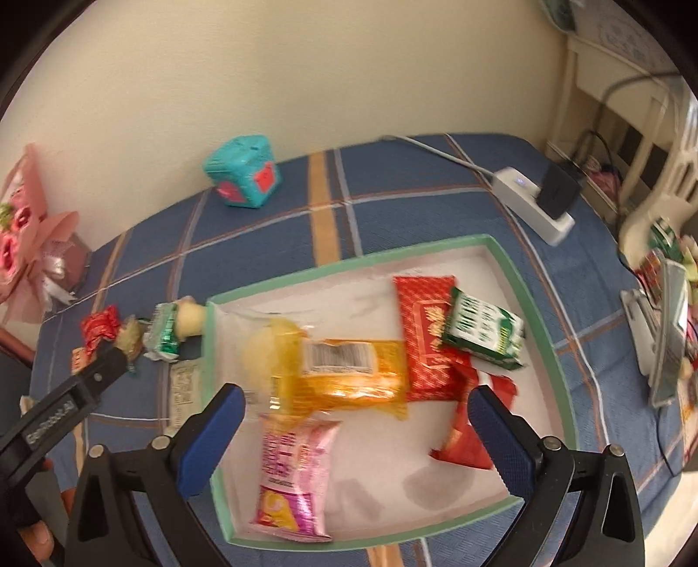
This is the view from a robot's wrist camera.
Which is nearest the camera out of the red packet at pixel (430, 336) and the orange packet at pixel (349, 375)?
Measured from the camera, the closer of the red packet at pixel (430, 336) and the orange packet at pixel (349, 375) is the orange packet.
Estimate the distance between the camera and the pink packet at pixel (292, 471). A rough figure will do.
Along the camera's viewing axis, the pink packet at pixel (292, 471) is 152 mm out.
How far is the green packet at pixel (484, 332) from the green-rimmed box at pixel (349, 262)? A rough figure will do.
The green packet at pixel (484, 332) and the green-rimmed box at pixel (349, 262) sit about 131 mm from each other.
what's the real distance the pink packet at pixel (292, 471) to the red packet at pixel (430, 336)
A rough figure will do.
distance from the pink packet at pixel (292, 471) to the red packet at pixel (430, 336) is roughly 148 mm
